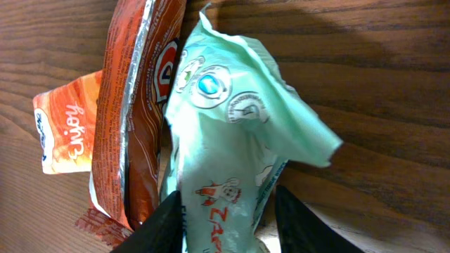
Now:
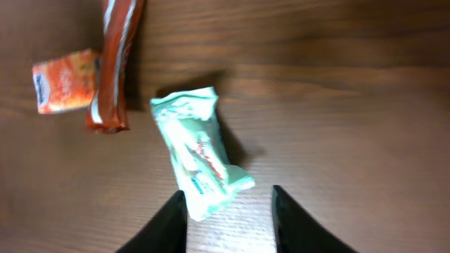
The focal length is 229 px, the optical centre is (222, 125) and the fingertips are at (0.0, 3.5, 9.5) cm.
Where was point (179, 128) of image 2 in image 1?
out of view
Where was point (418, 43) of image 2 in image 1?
out of view
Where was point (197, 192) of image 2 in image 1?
out of view
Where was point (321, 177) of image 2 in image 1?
out of view
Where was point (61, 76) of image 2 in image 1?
[69, 114]
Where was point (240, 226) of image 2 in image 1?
out of view
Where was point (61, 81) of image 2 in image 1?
[69, 125]
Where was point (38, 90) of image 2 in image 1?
[40, 135]
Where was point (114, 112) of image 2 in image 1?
[121, 209]
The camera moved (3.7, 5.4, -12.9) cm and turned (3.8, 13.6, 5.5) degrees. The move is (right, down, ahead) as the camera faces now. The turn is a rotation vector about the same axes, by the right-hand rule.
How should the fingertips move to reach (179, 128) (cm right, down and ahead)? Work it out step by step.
Same point in image 1: out of view, so can't triangulate
Depth: about 18.6 cm
Right of the camera = (x - centre x) * depth / focal length = (179 - 222) * 18.6 / 229 = -3.5 cm
Down from the camera = (y - centre y) * depth / focal length = (128 - 125) * 18.6 / 229 = 0.2 cm
Offset = (right, down, depth) - fingertips = (-3.5, 0.2, 18.6) - (0.0, 3.5, 9.5) = (-3.5, -3.3, 9.1) cm
Is that point where the fingertips would close? no
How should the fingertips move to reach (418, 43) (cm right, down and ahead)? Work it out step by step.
Same point in image 1: out of view, so can't triangulate
Depth: about 18.1 cm
Right of the camera: about 15.7 cm
Down from the camera: about -6.5 cm
Offset = (right, down, depth) - fingertips = (15.7, -6.5, 18.1) - (0.0, 3.5, 9.5) = (15.7, -10.0, 8.6) cm
Is that point where the fingertips would close? no
